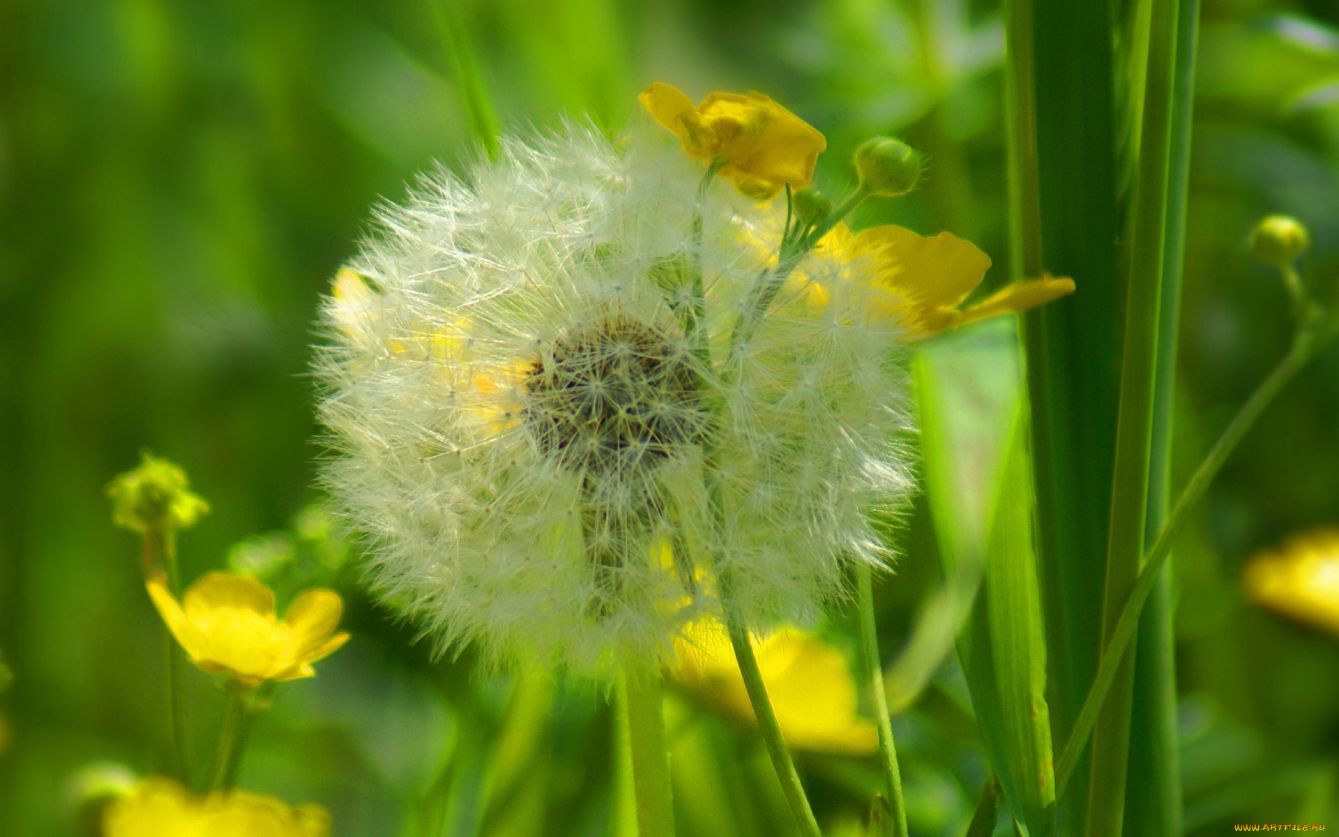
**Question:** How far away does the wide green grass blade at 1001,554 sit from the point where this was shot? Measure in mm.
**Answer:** 130 mm

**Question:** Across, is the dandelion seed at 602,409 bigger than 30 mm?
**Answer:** Yes

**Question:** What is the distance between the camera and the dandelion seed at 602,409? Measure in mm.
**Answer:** 135 mm

